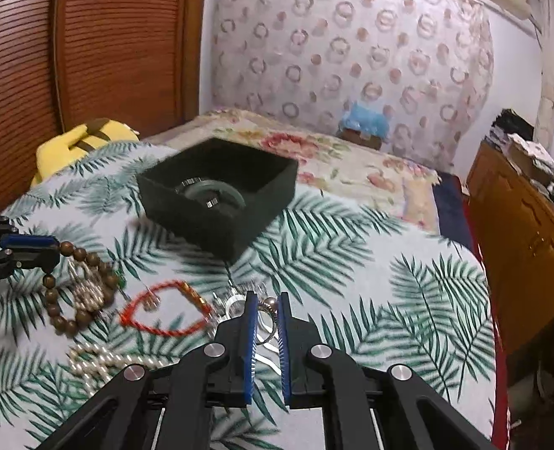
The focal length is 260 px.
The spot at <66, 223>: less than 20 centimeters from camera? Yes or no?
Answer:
No
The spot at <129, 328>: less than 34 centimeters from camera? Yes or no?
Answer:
Yes
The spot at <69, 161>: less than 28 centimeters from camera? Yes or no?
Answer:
No
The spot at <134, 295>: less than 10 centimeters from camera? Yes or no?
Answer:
No
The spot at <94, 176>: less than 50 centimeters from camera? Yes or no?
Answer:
Yes
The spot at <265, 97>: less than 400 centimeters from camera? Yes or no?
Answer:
Yes
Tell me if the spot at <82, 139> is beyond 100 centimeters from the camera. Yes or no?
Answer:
No
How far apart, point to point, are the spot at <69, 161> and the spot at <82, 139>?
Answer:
11.2 centimeters
